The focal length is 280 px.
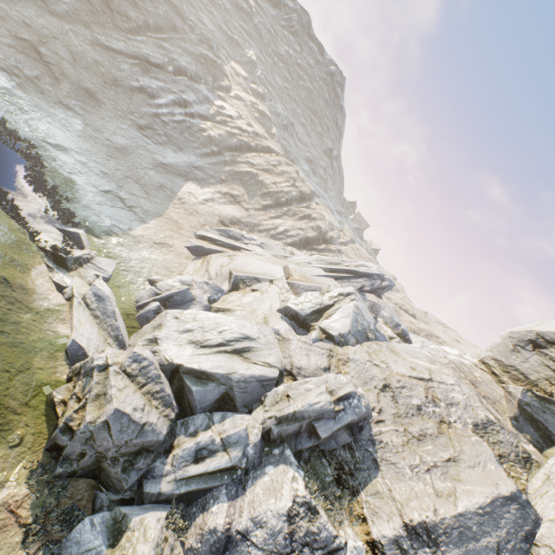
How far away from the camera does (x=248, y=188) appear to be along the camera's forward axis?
3416 cm

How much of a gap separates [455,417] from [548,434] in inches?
149

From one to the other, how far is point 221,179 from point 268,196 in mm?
6854

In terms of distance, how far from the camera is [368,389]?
12.4m

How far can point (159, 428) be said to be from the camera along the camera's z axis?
8477 mm

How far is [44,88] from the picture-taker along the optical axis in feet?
64.7

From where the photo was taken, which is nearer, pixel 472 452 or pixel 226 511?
pixel 226 511

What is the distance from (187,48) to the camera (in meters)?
37.8

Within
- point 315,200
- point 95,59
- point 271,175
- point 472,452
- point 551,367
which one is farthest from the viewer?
point 315,200

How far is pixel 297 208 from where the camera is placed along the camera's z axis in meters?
38.6

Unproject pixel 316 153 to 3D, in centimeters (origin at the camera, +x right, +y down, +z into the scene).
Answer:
(1032, -3304, 7419)

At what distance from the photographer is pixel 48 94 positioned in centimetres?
1980

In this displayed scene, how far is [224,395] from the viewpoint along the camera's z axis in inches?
429

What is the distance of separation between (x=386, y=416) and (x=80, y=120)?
28.5 m

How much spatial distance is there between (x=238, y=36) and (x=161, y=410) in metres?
73.7

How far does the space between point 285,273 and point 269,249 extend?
266 inches

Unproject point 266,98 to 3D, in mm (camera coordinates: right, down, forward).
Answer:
(-2208, -36480, 56531)

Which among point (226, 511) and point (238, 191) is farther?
point (238, 191)

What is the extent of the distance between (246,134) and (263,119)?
1168 cm

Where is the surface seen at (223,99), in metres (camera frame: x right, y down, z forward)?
(-7.82, -25.71, 40.03)

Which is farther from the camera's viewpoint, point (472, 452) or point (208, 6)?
point (208, 6)

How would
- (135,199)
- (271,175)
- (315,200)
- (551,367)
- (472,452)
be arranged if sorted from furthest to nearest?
1. (315,200)
2. (271,175)
3. (135,199)
4. (551,367)
5. (472,452)

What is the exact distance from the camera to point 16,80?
18.0 meters
